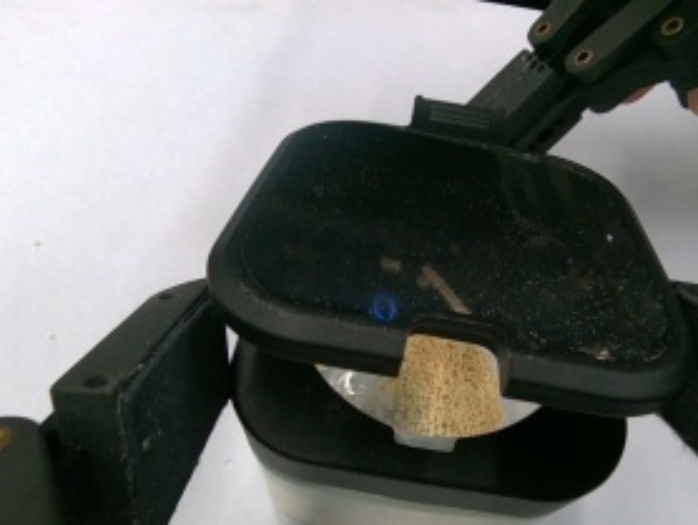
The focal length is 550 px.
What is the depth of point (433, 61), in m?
0.28
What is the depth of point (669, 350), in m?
0.08
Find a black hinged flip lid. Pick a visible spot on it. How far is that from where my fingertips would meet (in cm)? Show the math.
Where the fingertips would meet: pixel (433, 332), depth ≈ 11.2 cm
Black hinged flip lid: pixel (405, 232), depth ≈ 8.9 cm
Ahead = object depth - fingertip depth = 8.9 - 11.2 = -2.3 cm
Right of the fingertips ≈ -0.7 cm
Down from the fingertips ≈ -1.8 cm
Distance = √(ahead² + right² + down²) = √((-2.3)² + (-0.7)² + (-1.8)²) = 3.0 cm
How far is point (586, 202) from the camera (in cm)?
9.9
